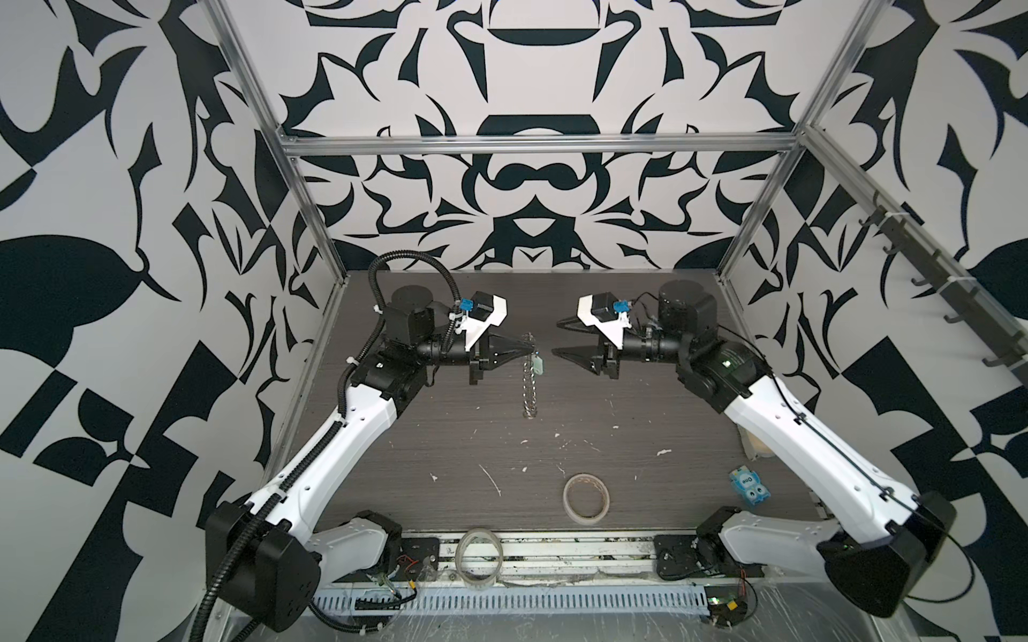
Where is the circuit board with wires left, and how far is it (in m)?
(417, 558), 0.736 m
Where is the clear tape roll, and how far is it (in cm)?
(459, 547), 72.7 cm
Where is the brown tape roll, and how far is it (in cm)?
(572, 514), 79.2 cm
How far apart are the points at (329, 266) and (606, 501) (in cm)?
98.6
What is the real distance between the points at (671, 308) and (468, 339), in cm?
28.4
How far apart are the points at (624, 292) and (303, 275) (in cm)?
90.6
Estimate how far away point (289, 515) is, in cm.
40.5
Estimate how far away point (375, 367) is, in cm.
55.3
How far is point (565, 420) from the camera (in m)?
0.937
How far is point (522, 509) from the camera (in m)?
0.817
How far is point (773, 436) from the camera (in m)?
0.468
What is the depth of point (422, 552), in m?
0.755
